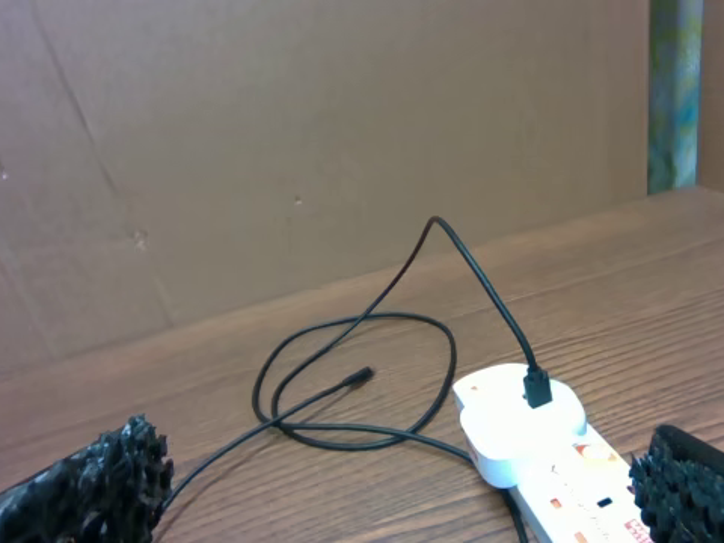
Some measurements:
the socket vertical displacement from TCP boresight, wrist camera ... Down by 14.2 cm.
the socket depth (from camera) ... 26.6 cm.
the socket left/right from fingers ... Right by 8.8 cm.
